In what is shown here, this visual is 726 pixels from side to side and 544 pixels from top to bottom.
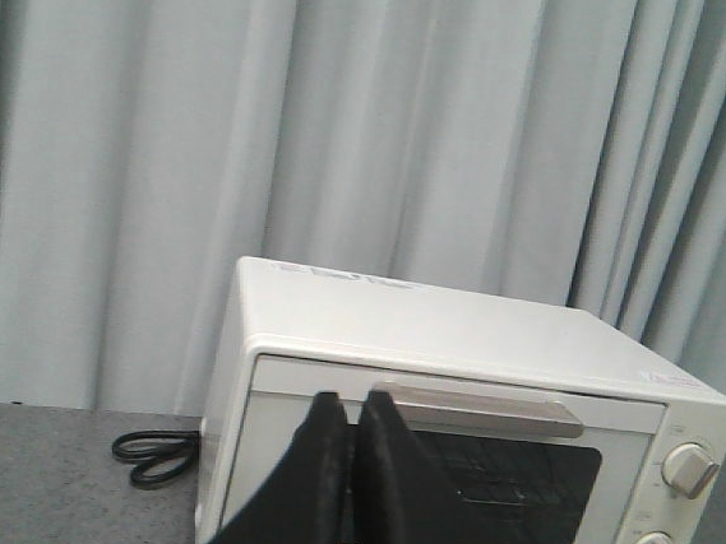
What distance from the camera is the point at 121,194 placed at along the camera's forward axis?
0.608 meters

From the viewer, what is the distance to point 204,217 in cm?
62.7

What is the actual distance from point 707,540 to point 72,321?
67.1 centimetres

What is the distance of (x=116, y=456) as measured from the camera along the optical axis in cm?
56.9

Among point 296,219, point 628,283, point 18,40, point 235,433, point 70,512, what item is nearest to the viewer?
point 235,433

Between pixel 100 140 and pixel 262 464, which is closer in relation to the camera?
pixel 262 464

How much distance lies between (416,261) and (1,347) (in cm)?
42.8

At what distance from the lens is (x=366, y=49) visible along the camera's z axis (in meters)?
0.617

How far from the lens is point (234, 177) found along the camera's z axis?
23.99 inches

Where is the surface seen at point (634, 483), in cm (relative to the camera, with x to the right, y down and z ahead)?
(19.5, 15.2, 46.0)

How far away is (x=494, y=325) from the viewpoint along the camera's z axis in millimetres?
515

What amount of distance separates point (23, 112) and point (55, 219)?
0.099 metres

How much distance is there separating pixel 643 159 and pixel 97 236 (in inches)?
24.19

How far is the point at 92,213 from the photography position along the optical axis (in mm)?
592

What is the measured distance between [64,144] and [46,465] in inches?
11.17

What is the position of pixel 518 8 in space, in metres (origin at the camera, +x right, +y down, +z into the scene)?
(0.159, -0.270, 0.639)

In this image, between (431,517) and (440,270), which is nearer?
(431,517)

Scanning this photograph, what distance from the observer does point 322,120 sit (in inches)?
25.47

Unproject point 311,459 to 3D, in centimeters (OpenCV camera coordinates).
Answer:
(-0.7, 2.5, 8.5)

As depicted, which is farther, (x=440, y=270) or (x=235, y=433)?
(x=440, y=270)

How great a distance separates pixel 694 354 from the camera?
0.859 meters

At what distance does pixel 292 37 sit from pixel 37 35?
22.5 centimetres

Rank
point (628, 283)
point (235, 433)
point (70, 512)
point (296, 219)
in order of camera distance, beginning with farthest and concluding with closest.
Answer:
1. point (628, 283)
2. point (296, 219)
3. point (70, 512)
4. point (235, 433)
